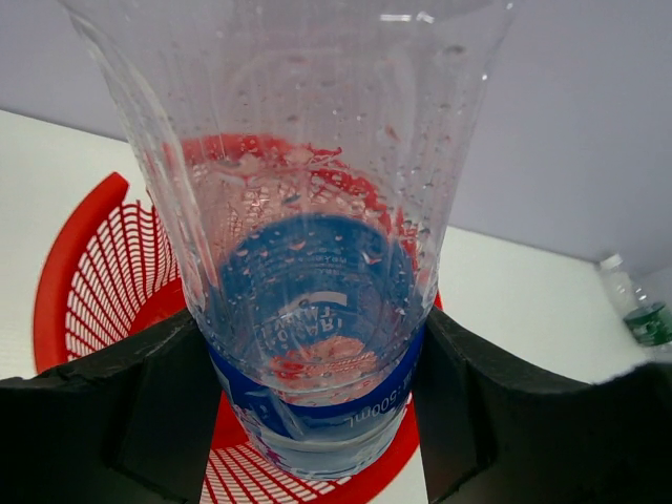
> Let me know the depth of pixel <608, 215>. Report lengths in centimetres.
61.8 centimetres
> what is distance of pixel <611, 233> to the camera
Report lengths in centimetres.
66.7 centimetres
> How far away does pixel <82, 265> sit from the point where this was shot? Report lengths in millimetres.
224 millimetres
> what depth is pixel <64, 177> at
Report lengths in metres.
0.442 metres
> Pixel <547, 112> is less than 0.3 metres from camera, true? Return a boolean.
false
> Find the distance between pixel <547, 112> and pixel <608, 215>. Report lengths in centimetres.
28.0 centimetres
